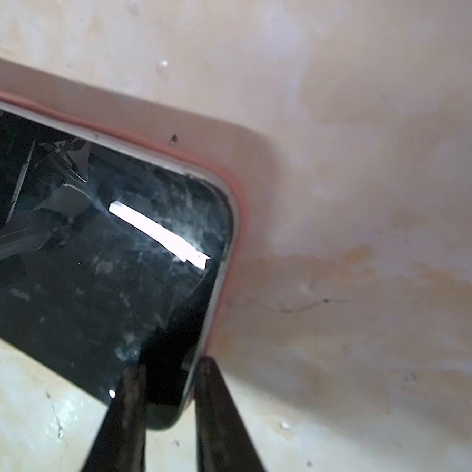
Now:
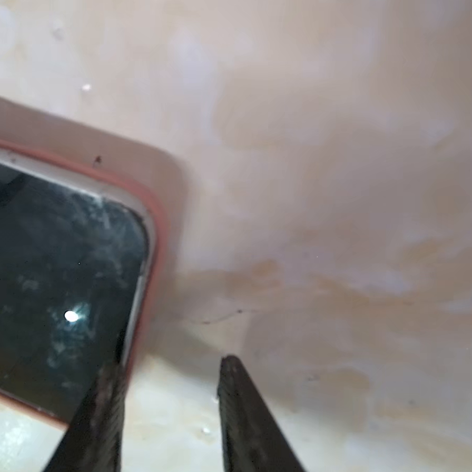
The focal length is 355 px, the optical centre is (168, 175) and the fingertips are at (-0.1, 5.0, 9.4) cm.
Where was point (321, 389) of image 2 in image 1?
[421, 390]
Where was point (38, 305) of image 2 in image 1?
[110, 290]
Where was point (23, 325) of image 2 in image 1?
[94, 310]
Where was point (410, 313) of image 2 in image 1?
out of view
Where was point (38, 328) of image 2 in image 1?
[108, 314]
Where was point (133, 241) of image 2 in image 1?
[216, 221]
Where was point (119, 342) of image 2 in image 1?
[191, 331]
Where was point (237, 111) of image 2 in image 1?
[329, 83]
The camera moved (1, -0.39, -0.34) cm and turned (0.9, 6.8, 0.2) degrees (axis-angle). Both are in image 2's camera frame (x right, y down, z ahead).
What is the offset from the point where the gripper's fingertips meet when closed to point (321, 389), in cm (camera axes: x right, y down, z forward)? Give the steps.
In image 1: (421, 390)
Lens distortion: small
Corrected for the turn = (421, 390) rotated by (-0.9, -6.8, -0.2) degrees = (365, 381)
Shift in x = 365 - 321 = 44 px
Pixels from centre = 365 - 168 = 197 px
Depth = (focal length × move right - pixels from centre × move ahead) / shift = (355 × 1 - 197 × (-0.34)) / 44 = (355 - (-66.98)) / 44 = 421.98 / 44 = 9.6 cm
Right of the camera ≈ 4.2 cm
Down from the camera ≈ 5.4 cm
Offset = (right, down, depth) - fingertips = (4.2, 5.4, 9.6) - (-0.1, 5.0, 9.4) = (4.3, 0.4, 0.2) cm
Between the fingers? maybe
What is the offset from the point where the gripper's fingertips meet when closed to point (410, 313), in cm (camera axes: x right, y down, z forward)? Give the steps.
In image 1: out of view, so can't triangulate
Estimated depth ≈ 9.1 cm
Right of the camera ≈ 6.2 cm
Down from the camera ≈ 3.3 cm
Offset = (right, down, depth) - fingertips = (6.2, 3.3, 9.1) - (-0.1, 5.0, 9.4) = (6.3, -1.7, -0.3) cm
Between the fingers? no
